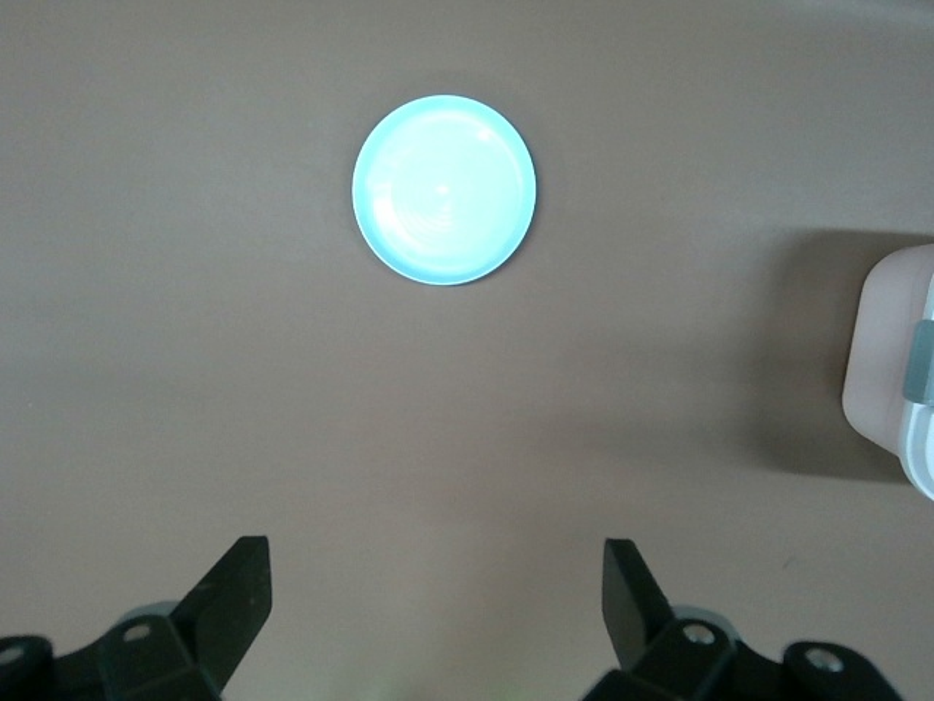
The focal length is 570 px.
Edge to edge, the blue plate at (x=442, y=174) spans 185 mm.
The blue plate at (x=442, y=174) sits 573 mm from the camera.
